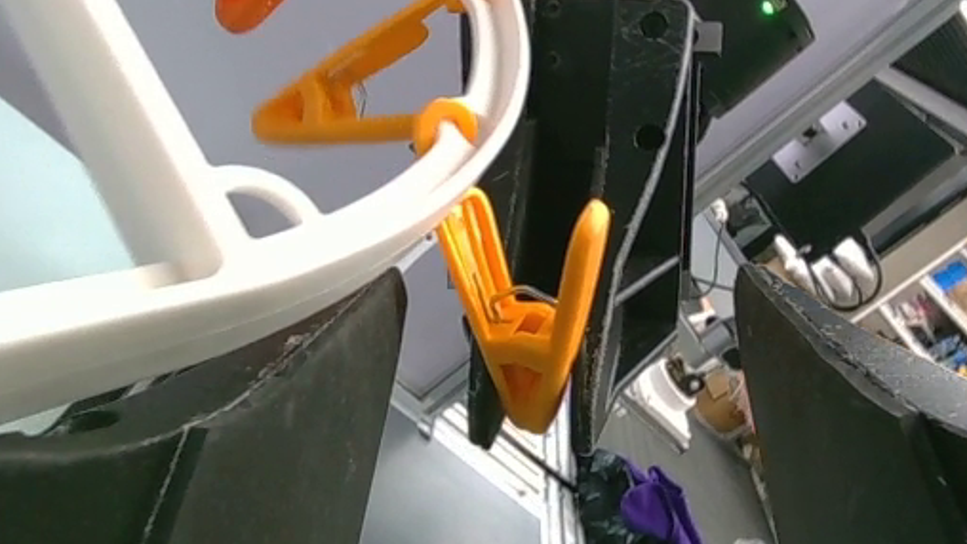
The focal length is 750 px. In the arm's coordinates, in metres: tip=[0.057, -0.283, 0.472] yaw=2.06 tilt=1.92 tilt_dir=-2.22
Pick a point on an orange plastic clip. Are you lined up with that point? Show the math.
Orange plastic clip: pixel (528, 337)
Spot straight below the gripper: (519, 313)
Error right in the image ≈ 0.003 m
Error up in the image ≈ -0.006 m
Image right, in the arm's axes = (cos(yaw), sin(yaw)) = (cos(2.06), sin(2.06)) = (-0.470, 0.883)
Image up, in the arm's axes = (-sin(yaw), cos(yaw)) = (-0.883, -0.470)
Move = error right × image right + error up × image up = 0.003 × (-0.470, 0.883) + (-0.006) × (-0.883, -0.470) = (0.004, 0.005) m
Goal = tip + move = (0.057, -0.283) + (0.004, 0.005) = (0.061, -0.278) m
Distance to move = √(0.004² + 0.005²) = 0.006 m
Lined up (within 0.02 m)? 0.006 < 0.02, so yes
